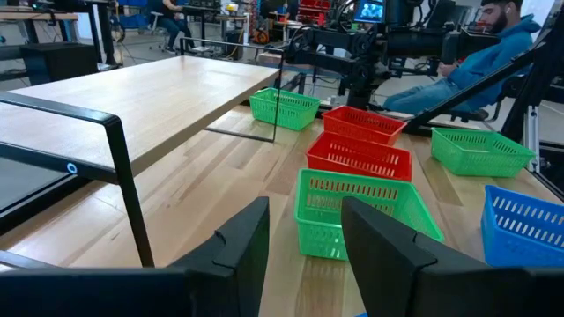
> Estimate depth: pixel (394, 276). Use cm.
About 6.8 cm.
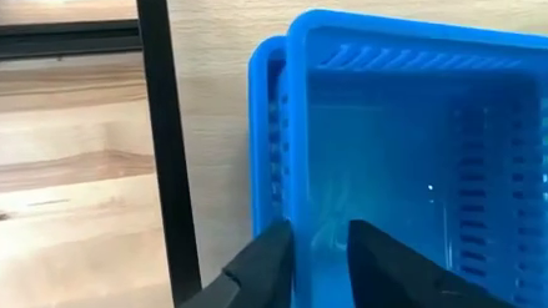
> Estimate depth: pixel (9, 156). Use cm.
About 30.0 cm.
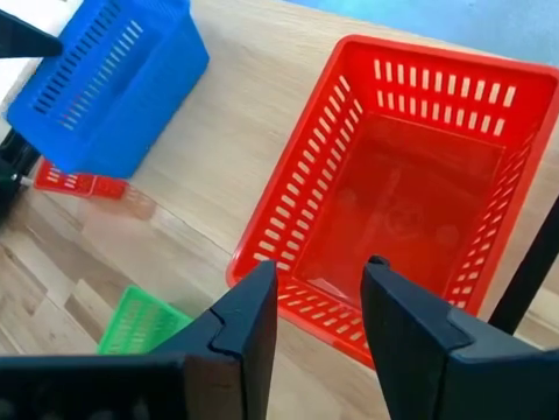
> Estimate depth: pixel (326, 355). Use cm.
About 36.8 cm.
